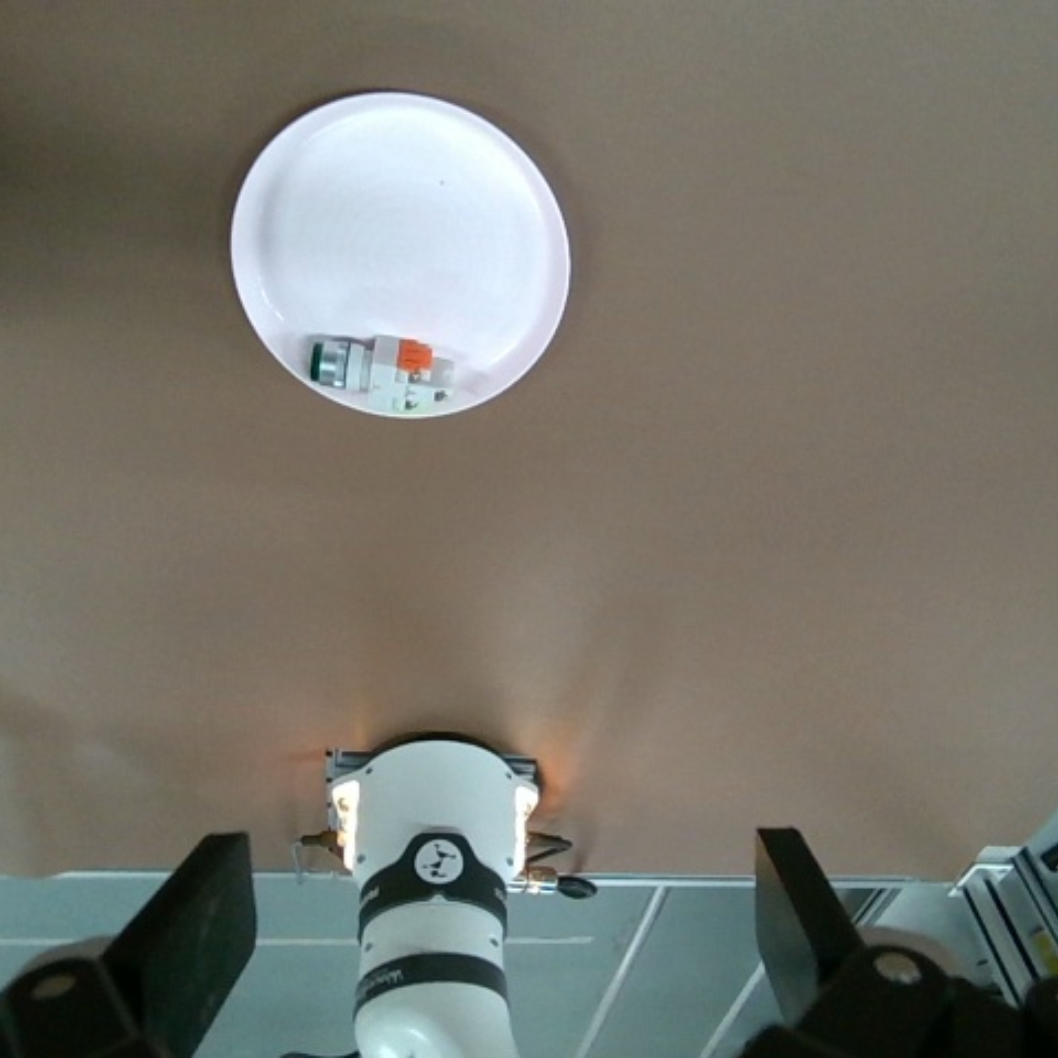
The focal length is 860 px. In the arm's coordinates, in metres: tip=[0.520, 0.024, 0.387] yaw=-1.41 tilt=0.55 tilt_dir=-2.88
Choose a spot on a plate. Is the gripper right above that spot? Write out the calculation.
Plate: at (395, 219)
Spot straight below the gripper: (489, 210)
Gap right in the image: about -0.052 m
Gap up in the image: about -0.004 m
Image right, in the arm's axes = (cos(yaw), sin(yaw)) = (cos(-1.41), sin(-1.41)) = (0.160, -0.987)
Image up, in the arm's axes = (-sin(yaw), cos(yaw)) = (0.987, 0.160)
Move = gap right * image right + gap up * image up = -0.052 * (0.160, -0.987) + (-0.004) * (0.987, 0.160) = (-0.012, 0.051) m
New position = tip + move = (0.520, 0.024) + (-0.012, 0.051) = (0.508, 0.075) m
Distance to move = sqrt((-0.012)^2 + 0.051^2) = 0.052 m
Lined up (within 0.02 m)? 0.052 >= 0.02, so no
